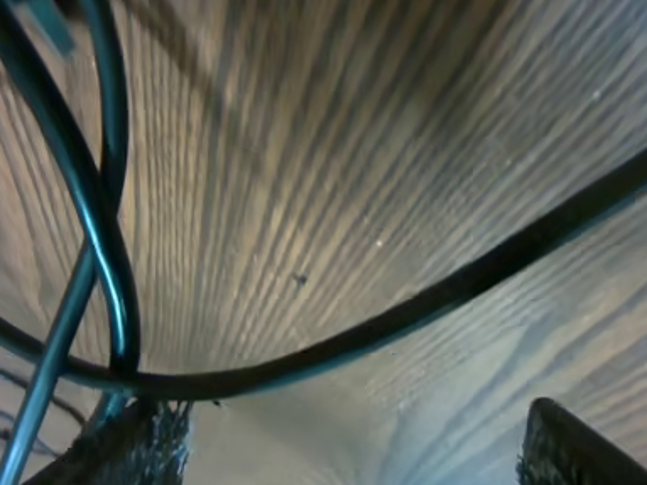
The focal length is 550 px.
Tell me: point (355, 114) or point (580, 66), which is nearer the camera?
point (580, 66)
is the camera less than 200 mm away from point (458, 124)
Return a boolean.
True
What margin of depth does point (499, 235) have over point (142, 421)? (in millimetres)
36
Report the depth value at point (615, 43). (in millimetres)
75
